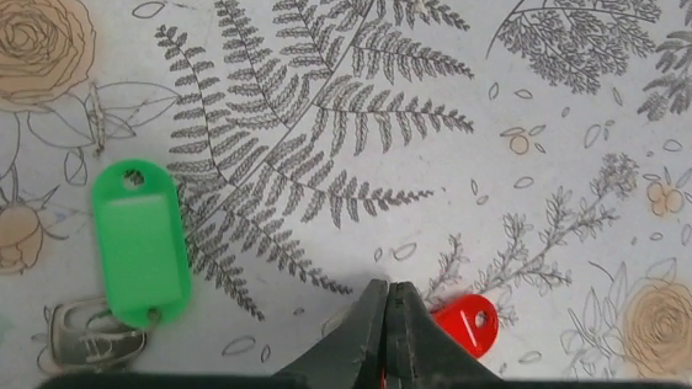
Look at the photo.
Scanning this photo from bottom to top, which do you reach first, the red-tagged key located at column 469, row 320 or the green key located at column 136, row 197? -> the red-tagged key
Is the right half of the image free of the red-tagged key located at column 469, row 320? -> no
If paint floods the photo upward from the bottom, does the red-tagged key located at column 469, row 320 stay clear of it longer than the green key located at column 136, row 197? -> no
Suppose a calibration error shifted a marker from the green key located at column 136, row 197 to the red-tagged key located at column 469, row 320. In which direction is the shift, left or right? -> right
